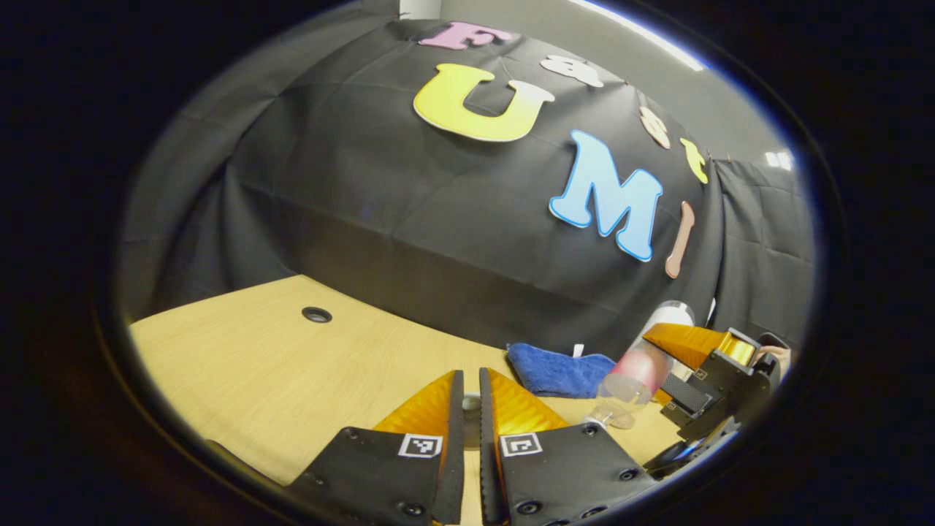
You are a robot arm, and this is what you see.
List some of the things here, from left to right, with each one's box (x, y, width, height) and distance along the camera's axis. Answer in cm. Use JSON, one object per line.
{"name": "yellow letter U", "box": [413, 64, 141, 78], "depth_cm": 43.9}
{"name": "blue cloth pouch", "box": [507, 343, 108, 55], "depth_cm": 39.4}
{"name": "blue letter M", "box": [549, 130, 114, 132], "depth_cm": 51.2}

